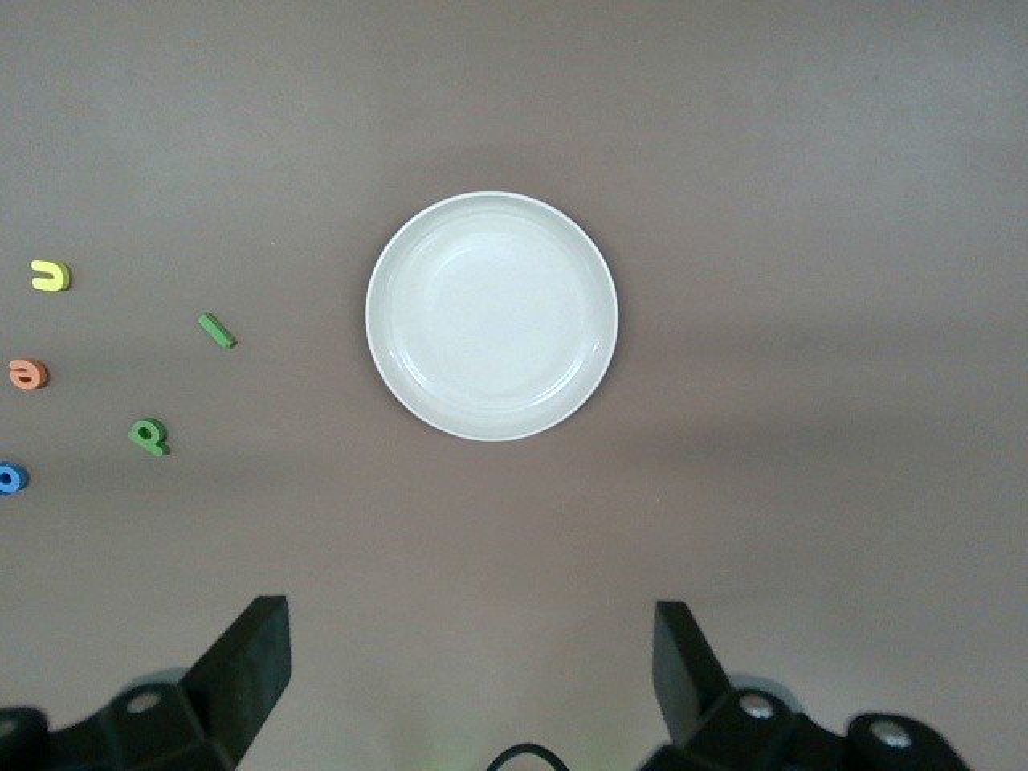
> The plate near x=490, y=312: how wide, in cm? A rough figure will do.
20
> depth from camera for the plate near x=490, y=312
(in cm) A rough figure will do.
51
